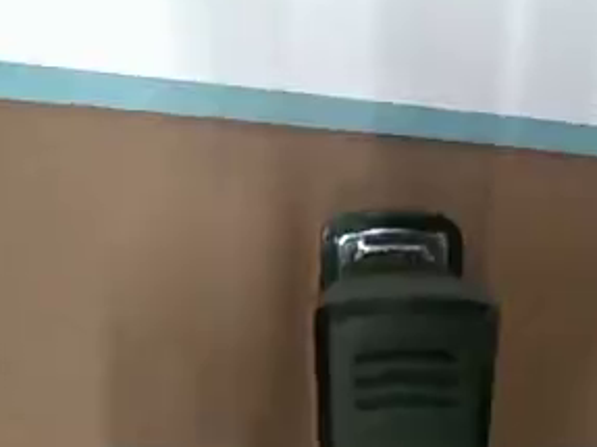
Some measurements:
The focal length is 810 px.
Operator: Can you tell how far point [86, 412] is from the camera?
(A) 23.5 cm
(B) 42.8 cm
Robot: (A)
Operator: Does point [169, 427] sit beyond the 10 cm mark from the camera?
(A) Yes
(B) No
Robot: (A)
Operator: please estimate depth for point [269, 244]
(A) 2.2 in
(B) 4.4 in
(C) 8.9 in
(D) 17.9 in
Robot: (C)
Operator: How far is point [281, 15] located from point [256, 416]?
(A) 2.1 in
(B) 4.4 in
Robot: (B)
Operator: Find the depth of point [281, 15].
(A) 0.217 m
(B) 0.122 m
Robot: (A)
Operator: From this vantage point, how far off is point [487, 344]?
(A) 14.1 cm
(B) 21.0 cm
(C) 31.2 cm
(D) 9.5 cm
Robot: (A)
